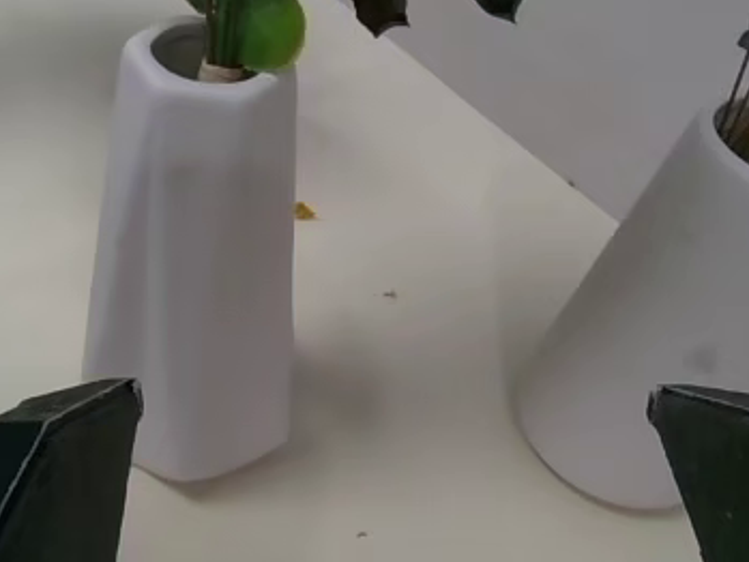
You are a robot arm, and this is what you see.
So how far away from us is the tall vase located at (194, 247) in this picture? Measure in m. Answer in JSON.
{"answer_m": 0.235}

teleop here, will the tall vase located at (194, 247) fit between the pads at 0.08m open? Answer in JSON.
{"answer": true}

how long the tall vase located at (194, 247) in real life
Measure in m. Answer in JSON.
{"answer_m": 0.148}

